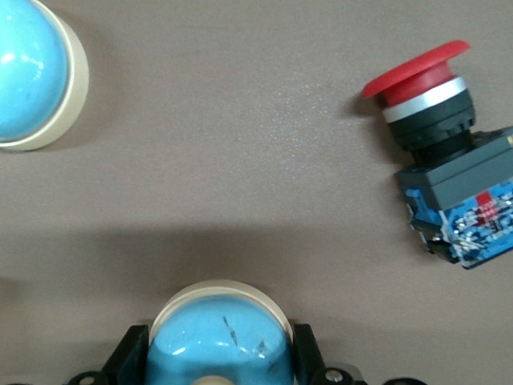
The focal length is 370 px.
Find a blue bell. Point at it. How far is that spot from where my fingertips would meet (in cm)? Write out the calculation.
Where the fingertips would meet: at (219, 340), depth ~ 16.4 cm
Blue bell: at (219, 367), depth ~ 12.5 cm
Ahead = object depth - fingertip depth = 12.5 - 16.4 = -3.9 cm
Right of the fingertips ~ 0.3 cm
Down from the fingertips ~ -0.5 cm
Total distance = sqrt(ahead**2 + right**2 + down**2) = sqrt((-3.9)**2 + 0.3**2 + (-0.5)**2) = 3.9 cm
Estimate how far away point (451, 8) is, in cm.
15.2
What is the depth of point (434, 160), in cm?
13.4
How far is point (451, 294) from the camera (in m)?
0.159
